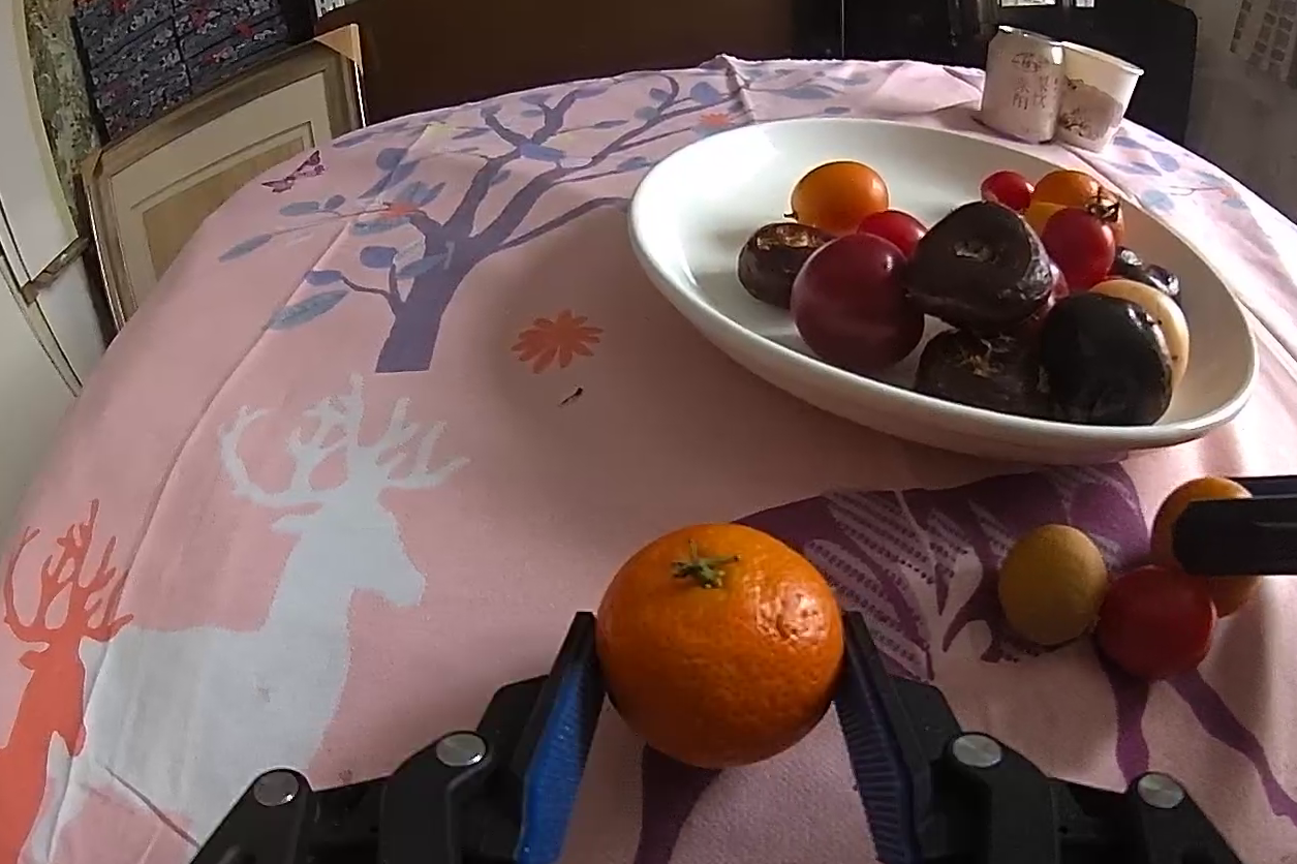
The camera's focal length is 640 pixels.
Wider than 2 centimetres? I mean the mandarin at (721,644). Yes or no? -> yes
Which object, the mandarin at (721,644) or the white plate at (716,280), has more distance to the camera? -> The white plate.
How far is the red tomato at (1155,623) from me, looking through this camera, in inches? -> It's 4.9 inches away.
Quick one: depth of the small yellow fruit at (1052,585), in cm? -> The camera is 13.3 centimetres from the small yellow fruit at (1052,585).
